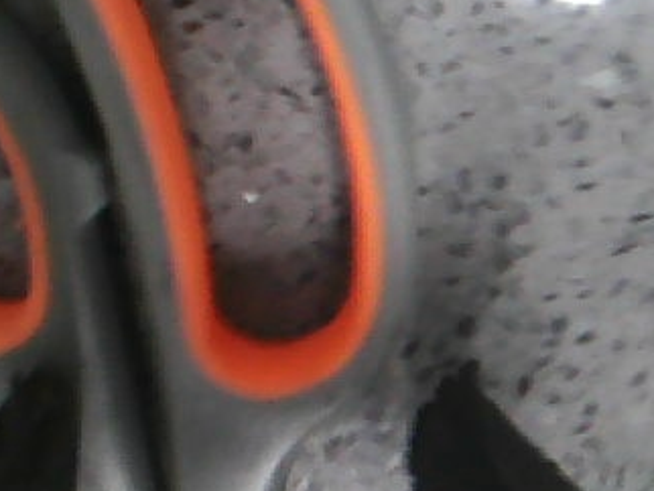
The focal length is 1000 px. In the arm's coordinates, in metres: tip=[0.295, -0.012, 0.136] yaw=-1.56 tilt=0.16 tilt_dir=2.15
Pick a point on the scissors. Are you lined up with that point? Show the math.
Scissors: pixel (210, 232)
Spot straight below the gripper: (251, 419)
Error right in the picture ≈ -0.008 m
Error up in the picture ≈ 0.019 m
Picture right, in the arm's axes = (cos(yaw), sin(yaw)) = (cos(-1.56), sin(-1.56)) = (0.011, -1.000)
Picture up, in the arm's axes = (-sin(yaw), cos(yaw)) = (1.000, 0.011)
Move = error right * picture right + error up * picture up = -0.008 * (0.011, -1.000) + 0.019 * (1.000, 0.011) = (0.019, 0.008) m
Target = tip + move = (0.295, -0.012) + (0.019, 0.008) = (0.314, -0.004) m
Length of the move = sqrt(0.019^2 + 0.008^2) = 0.021 m
Lined up (within 0.02 m)? 0.021 >= 0.02, so no
